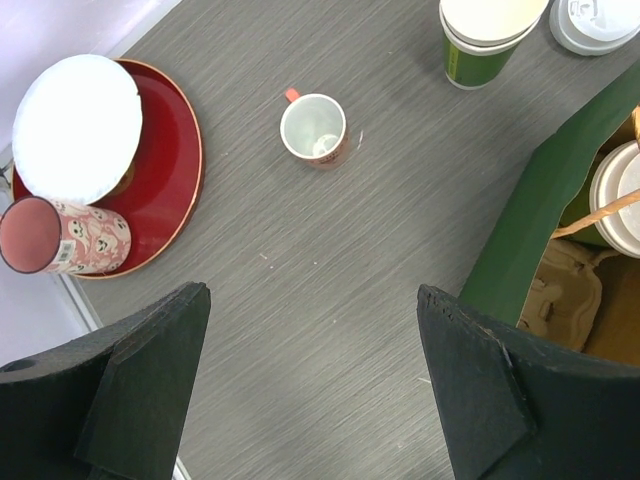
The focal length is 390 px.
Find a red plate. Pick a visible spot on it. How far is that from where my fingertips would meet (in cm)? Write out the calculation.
Where the fingertips would meet: at (312, 290), depth ≈ 14.9 cm
Red plate: at (175, 185), depth ≈ 52.4 cm
Forward = object depth - fingertip depth = 52.4 - 14.9 = 37.5 cm
Right of the fingertips ≈ -19.1 cm
Down from the fingertips ≈ -9.4 cm
Distance = sqrt(forward^2 + right^2 + down^2) = sqrt(37.5^2 + (-19.1)^2 + (-9.4)^2) = 43.1 cm
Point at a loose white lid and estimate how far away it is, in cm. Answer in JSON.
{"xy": [600, 20], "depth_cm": 40.2}
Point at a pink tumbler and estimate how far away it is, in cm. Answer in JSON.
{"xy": [60, 236], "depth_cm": 41.6}
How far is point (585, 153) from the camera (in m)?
0.194
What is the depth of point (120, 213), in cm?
54.0
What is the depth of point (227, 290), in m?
0.501
